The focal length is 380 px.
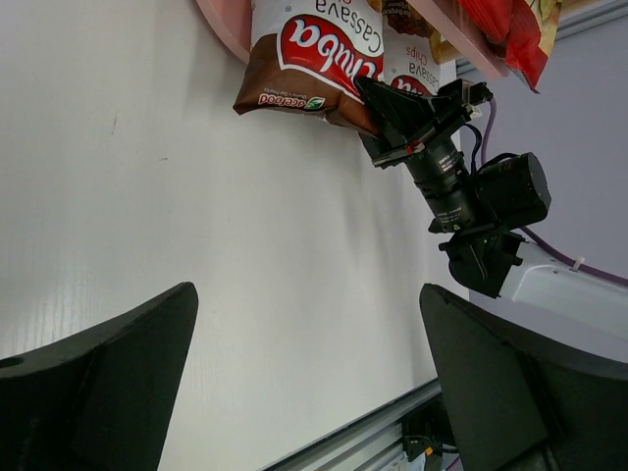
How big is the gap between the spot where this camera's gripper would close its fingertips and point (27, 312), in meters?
0.214

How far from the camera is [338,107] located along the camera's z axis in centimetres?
36.1

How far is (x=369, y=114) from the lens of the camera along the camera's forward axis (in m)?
0.388

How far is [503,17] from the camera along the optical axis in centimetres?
31.6

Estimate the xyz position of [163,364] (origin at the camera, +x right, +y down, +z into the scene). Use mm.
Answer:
(-45, 37, 113)

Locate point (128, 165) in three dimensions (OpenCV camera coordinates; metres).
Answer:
(-0.151, -0.059, 0.305)

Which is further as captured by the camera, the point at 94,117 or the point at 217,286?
the point at 217,286

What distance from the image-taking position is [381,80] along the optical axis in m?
0.392

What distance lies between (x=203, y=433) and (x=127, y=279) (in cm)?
15.5

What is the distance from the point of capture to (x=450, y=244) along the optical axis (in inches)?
17.35

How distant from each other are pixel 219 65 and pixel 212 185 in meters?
0.125

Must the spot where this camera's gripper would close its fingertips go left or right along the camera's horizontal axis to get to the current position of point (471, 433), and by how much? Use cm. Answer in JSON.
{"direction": "right", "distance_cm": 4.4}

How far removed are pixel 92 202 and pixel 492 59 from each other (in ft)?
1.393

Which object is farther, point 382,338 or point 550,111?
point 550,111

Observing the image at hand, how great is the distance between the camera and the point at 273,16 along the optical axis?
33.7cm

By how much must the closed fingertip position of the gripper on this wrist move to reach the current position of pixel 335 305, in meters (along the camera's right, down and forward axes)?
(0.027, 0.066, 0.342)

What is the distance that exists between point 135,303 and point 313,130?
297 millimetres

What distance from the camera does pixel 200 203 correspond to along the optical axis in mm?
354

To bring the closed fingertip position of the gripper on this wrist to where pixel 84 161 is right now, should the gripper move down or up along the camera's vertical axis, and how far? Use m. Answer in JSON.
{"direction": "up", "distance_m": 0.077}

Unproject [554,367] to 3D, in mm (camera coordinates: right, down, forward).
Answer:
(43, 23, 68)

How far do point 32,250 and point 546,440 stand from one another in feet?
0.974

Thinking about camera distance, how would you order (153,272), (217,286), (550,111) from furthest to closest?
(550,111)
(217,286)
(153,272)

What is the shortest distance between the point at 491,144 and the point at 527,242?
0.568 metres

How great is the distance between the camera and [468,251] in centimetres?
42.6

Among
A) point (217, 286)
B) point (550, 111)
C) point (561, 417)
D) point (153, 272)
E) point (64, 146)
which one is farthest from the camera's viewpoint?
point (550, 111)

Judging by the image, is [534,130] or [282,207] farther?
[534,130]

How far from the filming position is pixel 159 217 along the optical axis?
0.322 metres
